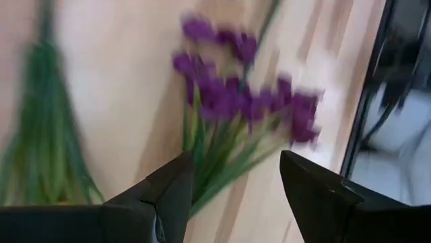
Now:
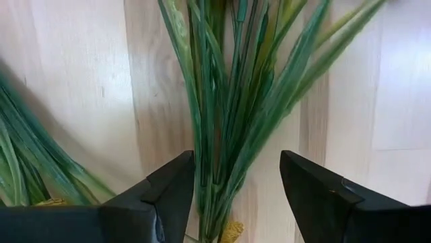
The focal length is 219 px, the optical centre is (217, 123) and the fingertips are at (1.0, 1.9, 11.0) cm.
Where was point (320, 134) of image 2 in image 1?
[236, 206]
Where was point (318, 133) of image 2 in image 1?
[235, 205]
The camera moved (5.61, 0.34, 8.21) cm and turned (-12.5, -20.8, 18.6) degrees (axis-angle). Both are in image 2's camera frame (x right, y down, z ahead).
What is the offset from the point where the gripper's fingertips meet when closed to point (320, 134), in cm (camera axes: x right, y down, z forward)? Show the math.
Same point in image 1: (236, 206)
Lens distortion: small
With the camera's turn undone = (236, 206) rotated by (12.5, 20.8, -18.6) degrees = (339, 137)
Shift in x = 339 − 320 = 19 px
Pixels from centre = 339 − 217 = 122 px
Depth = (focal length × move right − pixels from centre × move ahead) ÷ shift = (219 × 5.61 − 122 × 8.21) ÷ 19 = (1228.59 − 1001.62) ÷ 19 = 226.97 ÷ 19 = 11.9 cm
Right of the camera = (x − centre x) × depth ÷ focal length = (320 − 217) × 11.9 ÷ 219 = 5.6 cm
Down from the camera = (y − centre y) × depth ÷ focal length = (134 − 123) × 11.9 ÷ 219 = 0.6 cm
From the fingertips = (right, down, depth) − fingertips = (5.6, 0.6, 11.9) − (1.0, 1.9, 11.0) = (4.6, -1.3, 0.9) cm
Between the fingers? no
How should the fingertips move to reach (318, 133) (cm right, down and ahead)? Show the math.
Same point in image 1: (235, 205)
Lens distortion: small
With the camera's turn undone = (235, 205) rotated by (12.5, 20.8, -18.6) degrees = (337, 137)
Shift in x = 337 − 318 = 19 px
Pixels from centre = 337 − 217 = 120 px
Depth = (focal length × move right − pixels from centre × move ahead) ÷ shift = (219 × 5.61 − 120 × 8.21) ÷ 19 = (1228.59 − 985.2) ÷ 19 = 243.39 ÷ 19 = 12.8 cm
Right of the camera = (x − centre x) × depth ÷ focal length = (318 − 217) × 12.8 ÷ 219 = 5.9 cm
Down from the camera = (y − centre y) × depth ÷ focal length = (133 − 123) × 12.8 ÷ 219 = 0.6 cm
From the fingertips = (right, down, depth) − fingertips = (5.9, 0.6, 12.8) − (1.0, 1.9, 11.0) = (4.9, -1.3, 1.8) cm
Between the fingers? no
